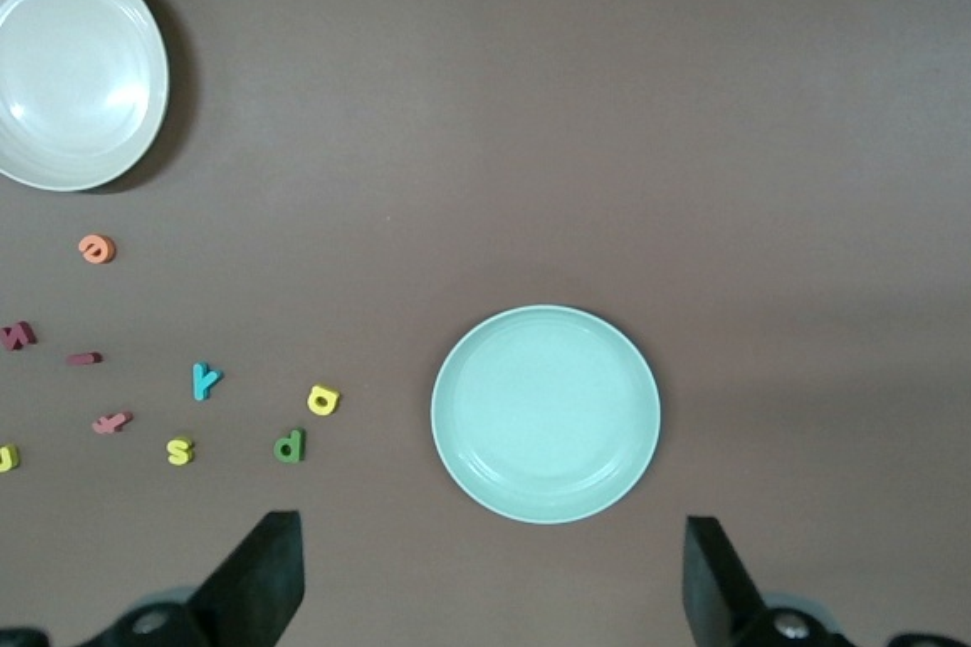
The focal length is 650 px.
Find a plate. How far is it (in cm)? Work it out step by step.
Position in the image: (546, 404)
Endpoints: (432, 415), (659, 415)
Size in pixels = 659 - 432 = 227 px
True size ~ 19.8 cm
Distance from the camera = focal length * true size / size in pixels = 650 * 19.8 / 227 = 56.7 cm
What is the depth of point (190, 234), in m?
0.580
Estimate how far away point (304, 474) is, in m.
0.613
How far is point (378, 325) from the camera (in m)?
0.585
